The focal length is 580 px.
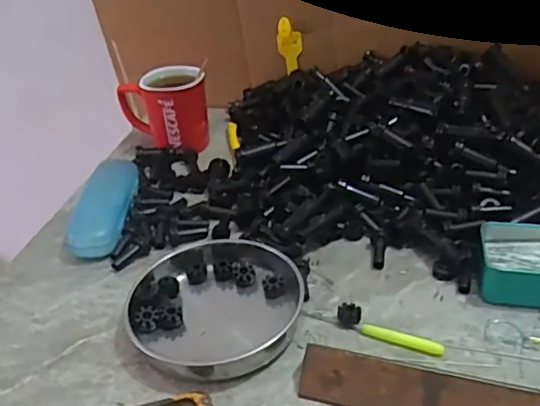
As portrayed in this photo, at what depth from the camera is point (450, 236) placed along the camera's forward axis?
529mm

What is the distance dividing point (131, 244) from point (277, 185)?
16.5 centimetres

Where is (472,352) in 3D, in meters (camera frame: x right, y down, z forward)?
(0.153, 0.113, 0.442)

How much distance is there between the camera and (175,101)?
0.704 metres

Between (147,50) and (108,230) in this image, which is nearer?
(108,230)

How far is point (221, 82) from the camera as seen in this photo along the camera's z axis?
82.6cm

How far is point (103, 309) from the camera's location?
50.8cm

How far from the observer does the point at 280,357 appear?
0.448 m

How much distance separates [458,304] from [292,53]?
0.439 m

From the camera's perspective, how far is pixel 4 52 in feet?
6.034

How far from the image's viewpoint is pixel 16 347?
475 millimetres

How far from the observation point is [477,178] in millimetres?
579

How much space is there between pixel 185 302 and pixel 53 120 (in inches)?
64.82

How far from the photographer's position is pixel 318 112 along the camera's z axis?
67.0 centimetres

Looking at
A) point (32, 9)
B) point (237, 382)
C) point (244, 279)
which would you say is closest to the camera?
point (237, 382)

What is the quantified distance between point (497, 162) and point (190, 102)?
36.5 centimetres

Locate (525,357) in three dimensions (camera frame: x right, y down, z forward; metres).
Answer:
(0.190, 0.115, 0.435)

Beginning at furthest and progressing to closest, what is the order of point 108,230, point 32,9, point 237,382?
1. point 32,9
2. point 108,230
3. point 237,382

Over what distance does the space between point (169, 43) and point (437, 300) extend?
54.9 centimetres

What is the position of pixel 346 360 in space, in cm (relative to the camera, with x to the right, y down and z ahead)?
(5.3, 11.0, 40.9)

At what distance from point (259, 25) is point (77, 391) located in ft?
1.790

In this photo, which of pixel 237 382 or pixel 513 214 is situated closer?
pixel 237 382

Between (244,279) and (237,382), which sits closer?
(237,382)
